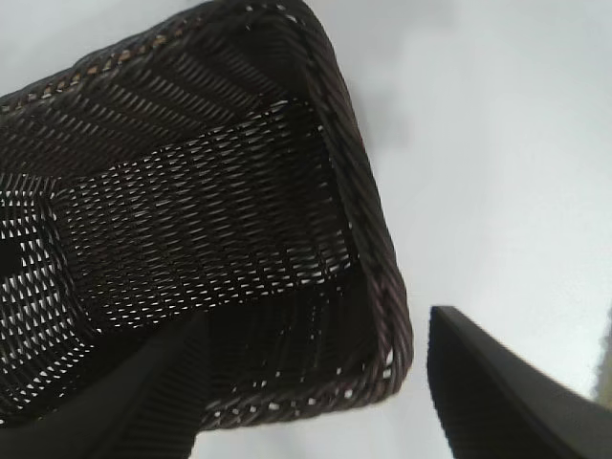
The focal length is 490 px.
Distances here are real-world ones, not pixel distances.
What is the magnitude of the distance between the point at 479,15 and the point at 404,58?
5.6cm

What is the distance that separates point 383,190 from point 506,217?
0.283 feet

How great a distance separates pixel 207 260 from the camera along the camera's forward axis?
38.0 centimetres

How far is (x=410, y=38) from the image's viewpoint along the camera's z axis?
0.35 meters

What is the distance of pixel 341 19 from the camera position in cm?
36.2

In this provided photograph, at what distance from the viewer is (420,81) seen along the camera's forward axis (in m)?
0.35

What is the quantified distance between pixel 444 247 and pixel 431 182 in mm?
48

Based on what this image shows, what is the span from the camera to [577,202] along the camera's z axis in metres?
0.33

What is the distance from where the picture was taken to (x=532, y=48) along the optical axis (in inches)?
13.13

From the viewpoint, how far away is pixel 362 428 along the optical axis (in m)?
0.38

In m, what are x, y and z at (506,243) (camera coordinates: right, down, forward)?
(0.137, 0.017, 0.343)

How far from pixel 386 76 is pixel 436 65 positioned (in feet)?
0.12

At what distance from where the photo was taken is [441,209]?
0.35m

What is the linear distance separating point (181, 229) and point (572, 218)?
28.3cm

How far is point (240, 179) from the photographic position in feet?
1.23

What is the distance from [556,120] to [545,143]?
0.02m

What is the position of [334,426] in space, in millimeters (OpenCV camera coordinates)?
(20, 162, 385)

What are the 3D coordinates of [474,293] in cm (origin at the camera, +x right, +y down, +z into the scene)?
(11.8, 5.3, 35.1)
